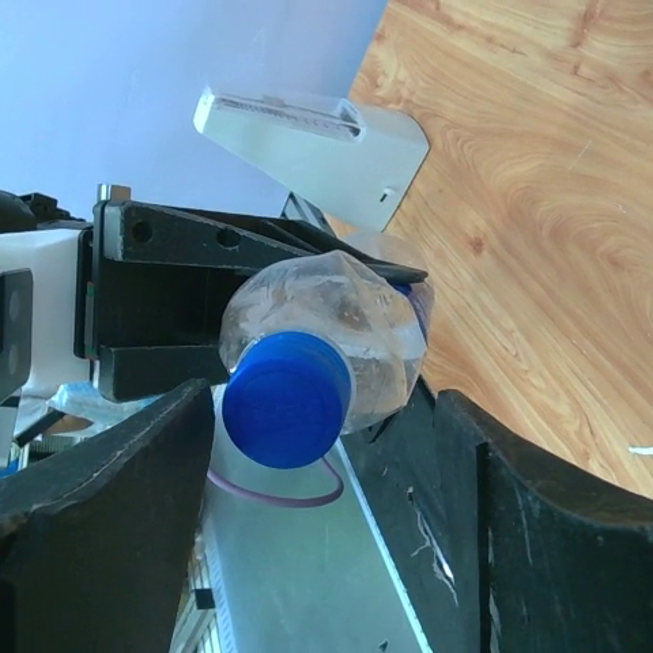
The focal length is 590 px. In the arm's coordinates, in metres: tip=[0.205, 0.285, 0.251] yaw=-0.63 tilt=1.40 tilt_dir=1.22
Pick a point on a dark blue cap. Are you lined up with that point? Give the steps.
Dark blue cap: pixel (289, 388)
Going straight down, the gripper lands at: (321, 393)
Offset right in the picture ≈ 0.010 m, ignoring height (the point only appears left of the landing spot because of the viewpoint)
Offset up in the picture ≈ -0.003 m
Picture right, in the arm's axes = (cos(yaw), sin(yaw)) = (cos(-0.63), sin(-0.63)) = (0.808, -0.589)
Picture up, in the arm's axes = (-sin(yaw), cos(yaw)) = (0.589, 0.808)
Move = offset right × picture right + offset up × picture up = 0.010 × (0.808, -0.589) + (-0.003) × (0.589, 0.808) = (0.006, -0.008) m
New position = tip + move = (0.205, 0.285) + (0.006, -0.008) = (0.211, 0.277) m
Distance to move = √(0.006² + (-0.008)²) = 0.010 m
Lined up (within 0.02 m)? 0.010 < 0.02, so yes
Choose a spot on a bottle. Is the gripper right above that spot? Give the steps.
Bottle: pixel (313, 309)
Going straight down, the gripper lands at: (321, 393)
Offset right in the picture ≈ -0.012 m
Offset up in the picture ≈ 0.028 m
Picture right, in the arm's axes = (cos(yaw), sin(yaw)) = (cos(-0.63), sin(-0.63)) = (0.808, -0.589)
Picture up, in the arm's axes = (-sin(yaw), cos(yaw)) = (0.589, 0.808)
Move = offset right × picture right + offset up × picture up = -0.012 × (0.808, -0.589) + 0.028 × (0.589, 0.808) = (0.007, 0.030) m
New position = tip + move = (0.205, 0.285) + (0.007, 0.030) = (0.212, 0.315) m
Distance to move = √(0.007² + 0.030²) = 0.031 m
Lined up (within 0.02 m)? 0.031 ≥ 0.02, so no
